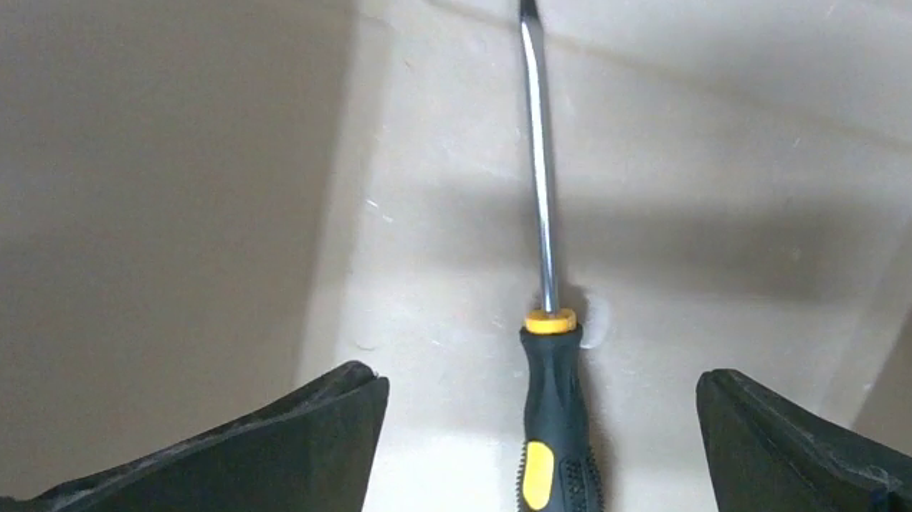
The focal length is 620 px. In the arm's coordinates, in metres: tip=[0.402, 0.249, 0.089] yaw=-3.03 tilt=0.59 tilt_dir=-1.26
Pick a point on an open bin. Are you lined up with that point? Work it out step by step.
Open bin: at (134, 169)
Going straight down, the gripper lands at: (563, 301)
Offset right in the picture ≈ -0.150 m
Offset up in the picture ≈ 0.040 m
Picture right, in the arm's axes = (cos(yaw), sin(yaw)) = (cos(-3.03), sin(-3.03)) = (-0.994, -0.111)
Picture up, in the arm's axes = (-sin(yaw), cos(yaw)) = (0.111, -0.994)
Move = offset right · picture right + offset up · picture up = -0.150 · (-0.994, -0.111) + 0.040 · (0.111, -0.994) = (0.154, -0.023) m
New position = tip + move = (0.402, 0.249) + (0.154, -0.023) = (0.556, 0.226) m
Distance to move = √(0.154² + (-0.023)²) = 0.156 m
Lined up (within 0.02 m)? 0.156 ≥ 0.02, so no
